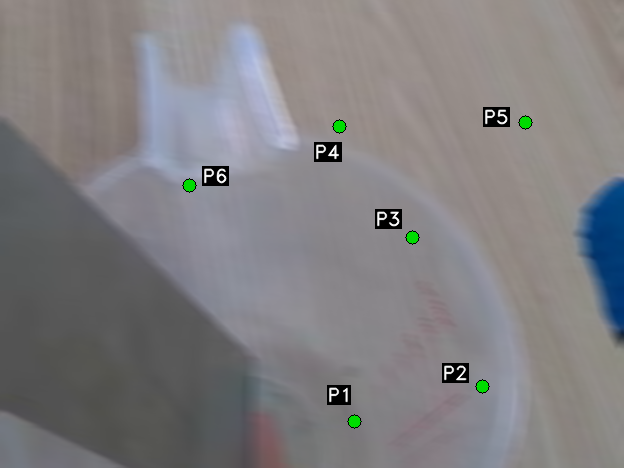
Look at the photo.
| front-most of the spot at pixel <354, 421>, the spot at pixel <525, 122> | the spot at pixel <354, 421> |
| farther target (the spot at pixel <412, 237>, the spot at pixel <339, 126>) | the spot at pixel <339, 126> |
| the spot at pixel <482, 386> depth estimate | 17 cm |
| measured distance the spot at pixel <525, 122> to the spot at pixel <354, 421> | 12 cm |
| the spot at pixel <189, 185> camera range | 18 cm |
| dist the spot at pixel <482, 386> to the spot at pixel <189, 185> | 7 cm |
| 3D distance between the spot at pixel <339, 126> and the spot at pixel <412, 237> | 11 cm |
